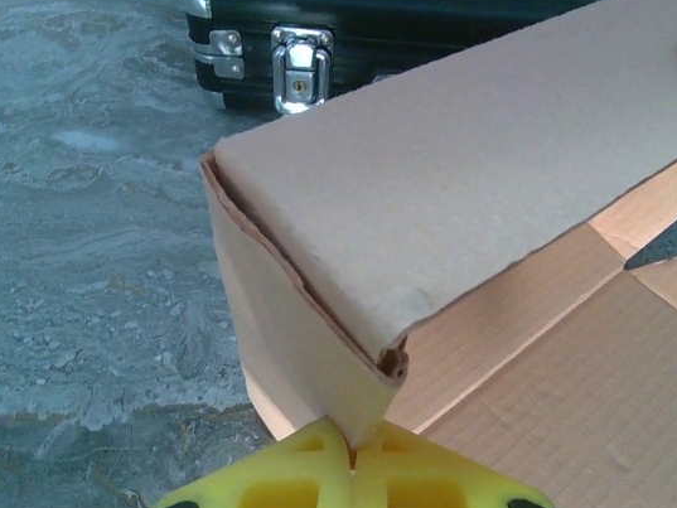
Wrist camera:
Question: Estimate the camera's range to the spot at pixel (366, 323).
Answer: 5.6 centimetres

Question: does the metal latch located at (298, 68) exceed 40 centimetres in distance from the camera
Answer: no

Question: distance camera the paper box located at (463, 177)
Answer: 6.7 centimetres

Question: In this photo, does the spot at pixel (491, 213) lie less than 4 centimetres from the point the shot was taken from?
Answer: no

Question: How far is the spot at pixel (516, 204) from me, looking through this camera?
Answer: 6.4 centimetres

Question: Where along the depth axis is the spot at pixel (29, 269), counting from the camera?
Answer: 18.4 centimetres

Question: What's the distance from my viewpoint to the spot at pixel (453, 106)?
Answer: 7.6 centimetres

